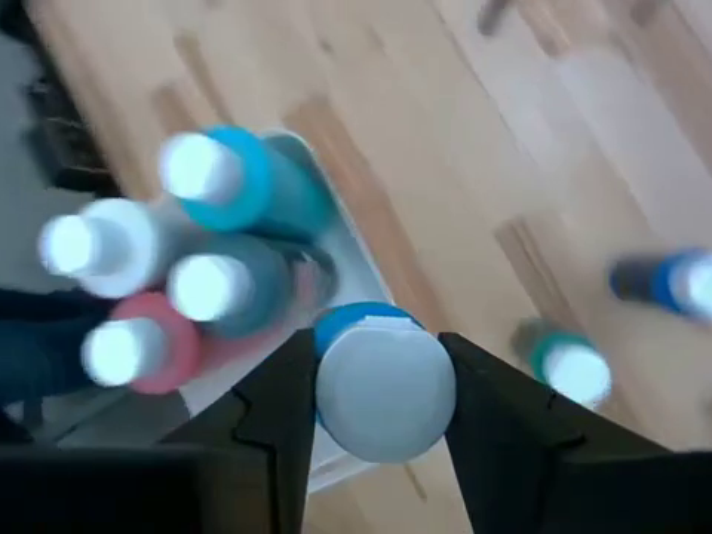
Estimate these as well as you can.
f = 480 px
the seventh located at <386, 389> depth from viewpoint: 8.8 cm
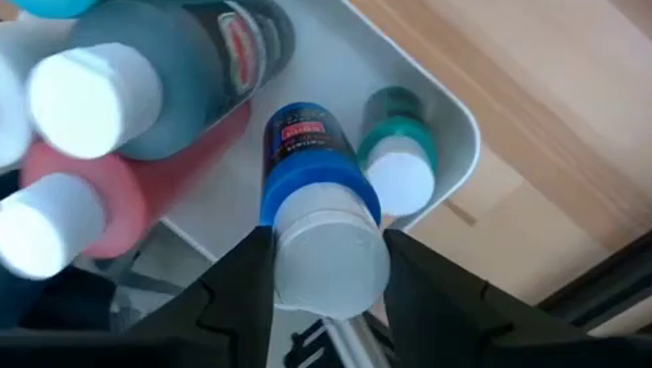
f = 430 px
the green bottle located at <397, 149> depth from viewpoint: 16.9 cm
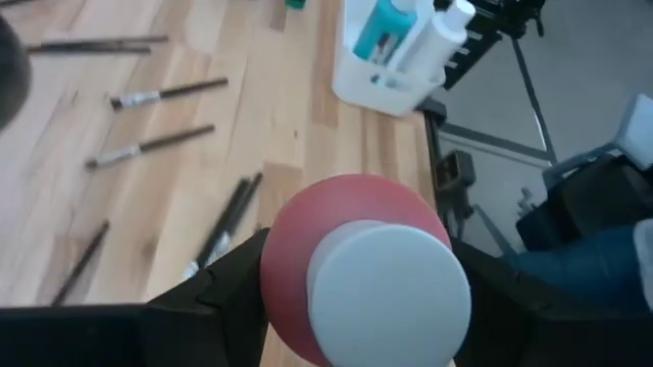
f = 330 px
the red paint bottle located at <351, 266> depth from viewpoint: 5.6 cm
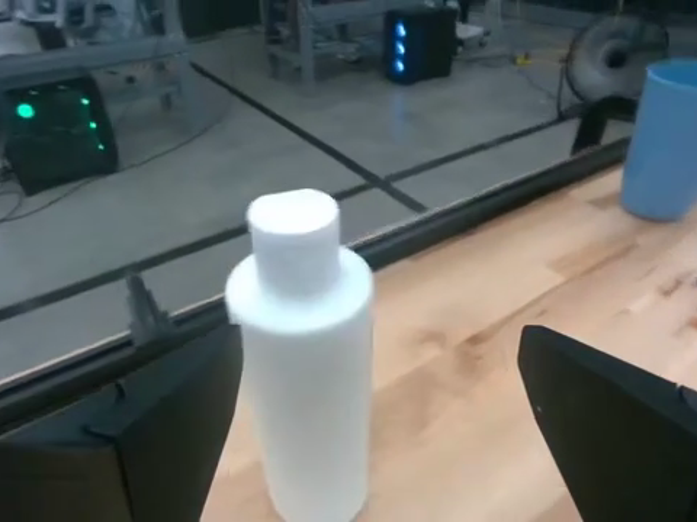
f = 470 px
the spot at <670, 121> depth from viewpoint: 37.6 cm
